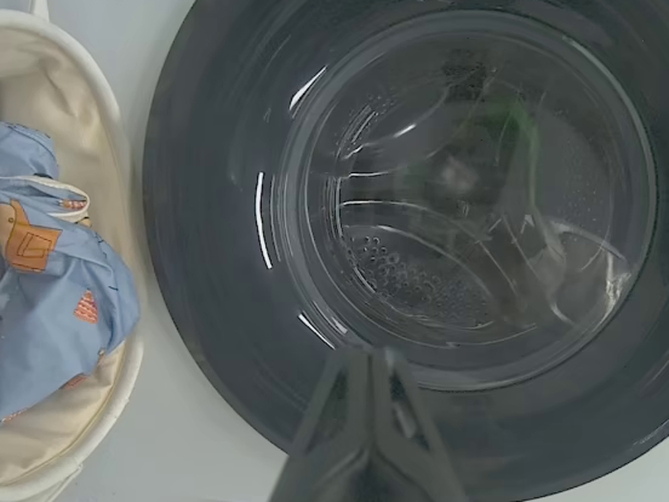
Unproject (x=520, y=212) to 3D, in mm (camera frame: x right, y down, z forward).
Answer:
(158, -32, 500)

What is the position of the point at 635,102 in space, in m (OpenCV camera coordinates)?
(0.227, -0.112, 0.441)

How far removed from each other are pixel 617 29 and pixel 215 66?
295 millimetres

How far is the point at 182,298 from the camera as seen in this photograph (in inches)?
19.80

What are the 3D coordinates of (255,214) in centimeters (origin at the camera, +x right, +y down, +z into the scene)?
(-6.5, -3.0, 51.4)

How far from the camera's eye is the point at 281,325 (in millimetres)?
519

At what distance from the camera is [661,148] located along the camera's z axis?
1.426 feet

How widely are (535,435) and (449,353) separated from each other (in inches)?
3.87

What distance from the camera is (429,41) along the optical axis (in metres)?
0.474

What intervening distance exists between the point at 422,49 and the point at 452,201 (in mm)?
124

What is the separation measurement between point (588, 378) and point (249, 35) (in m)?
0.373

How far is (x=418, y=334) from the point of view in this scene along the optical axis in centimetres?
51.8

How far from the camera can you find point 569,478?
0.461 metres

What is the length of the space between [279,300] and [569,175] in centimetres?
26.5

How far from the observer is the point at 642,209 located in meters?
0.458

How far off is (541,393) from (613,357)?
0.213 feet

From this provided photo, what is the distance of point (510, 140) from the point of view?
48.7cm

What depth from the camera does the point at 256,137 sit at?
1.631 feet
